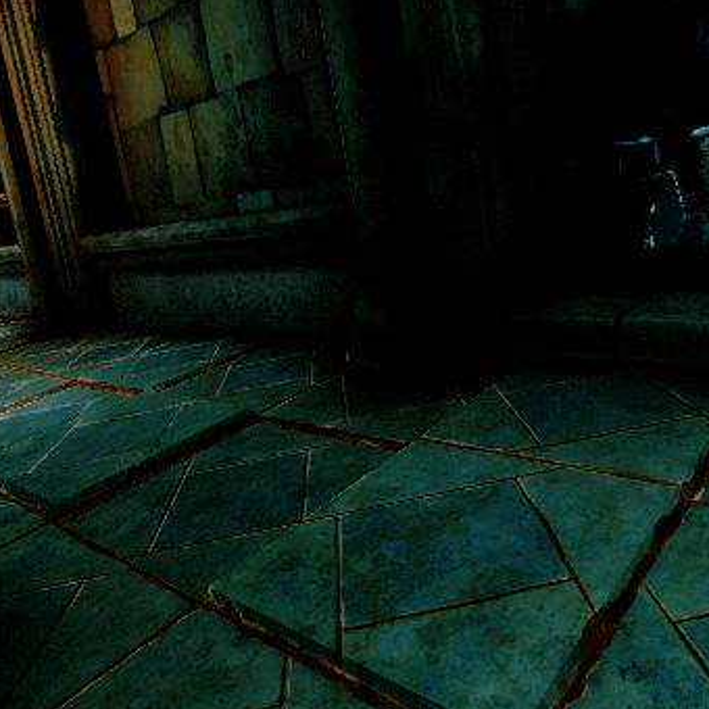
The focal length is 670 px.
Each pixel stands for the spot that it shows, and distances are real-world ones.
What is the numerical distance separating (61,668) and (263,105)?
12.3 feet

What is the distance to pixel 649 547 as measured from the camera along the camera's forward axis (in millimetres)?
1765

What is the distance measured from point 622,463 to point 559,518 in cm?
35

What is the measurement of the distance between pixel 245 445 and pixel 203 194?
2.94 meters

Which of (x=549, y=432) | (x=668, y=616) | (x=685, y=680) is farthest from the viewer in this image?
(x=549, y=432)

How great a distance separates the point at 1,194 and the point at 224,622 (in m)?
6.78

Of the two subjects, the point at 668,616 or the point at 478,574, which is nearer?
the point at 668,616

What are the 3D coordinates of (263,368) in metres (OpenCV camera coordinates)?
(-0.54, 0.05, 3.88)

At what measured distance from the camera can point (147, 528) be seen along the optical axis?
235 cm

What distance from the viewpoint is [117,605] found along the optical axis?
191cm

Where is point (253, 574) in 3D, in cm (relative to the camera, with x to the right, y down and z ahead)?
(-28, 57, 188)

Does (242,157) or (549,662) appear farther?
(242,157)

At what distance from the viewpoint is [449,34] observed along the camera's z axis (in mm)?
2930

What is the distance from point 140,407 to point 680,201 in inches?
1199

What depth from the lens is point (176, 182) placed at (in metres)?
5.39

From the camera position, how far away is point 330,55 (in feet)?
9.66

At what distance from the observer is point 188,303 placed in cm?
523

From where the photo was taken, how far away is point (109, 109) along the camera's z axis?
5689 millimetres

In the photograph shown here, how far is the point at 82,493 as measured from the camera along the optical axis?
101 inches

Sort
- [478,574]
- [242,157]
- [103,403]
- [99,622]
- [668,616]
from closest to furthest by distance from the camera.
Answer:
[668,616], [478,574], [99,622], [103,403], [242,157]

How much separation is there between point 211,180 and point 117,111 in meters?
1.38

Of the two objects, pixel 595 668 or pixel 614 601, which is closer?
pixel 595 668

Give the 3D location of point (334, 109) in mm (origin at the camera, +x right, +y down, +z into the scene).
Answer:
(-109, -1275, 3294)
